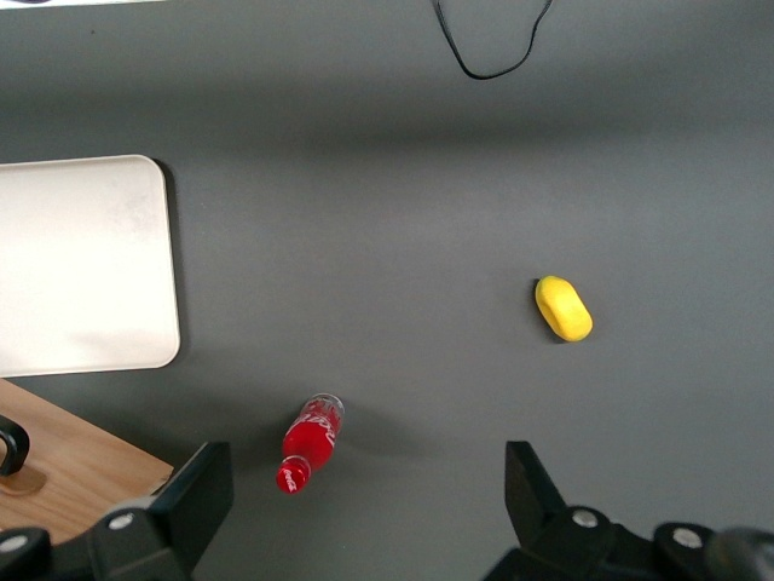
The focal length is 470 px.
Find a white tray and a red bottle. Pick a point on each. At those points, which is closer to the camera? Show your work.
White tray: at (87, 279), depth ≈ 59.7 cm
Red bottle: at (310, 438), depth ≈ 47.6 cm
Comparison: 47.6 < 59.7
Closer: red bottle
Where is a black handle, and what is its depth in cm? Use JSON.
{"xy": [15, 436], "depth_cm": 33.4}
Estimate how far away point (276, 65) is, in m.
0.581
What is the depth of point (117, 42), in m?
0.579
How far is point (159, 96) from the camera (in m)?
0.583
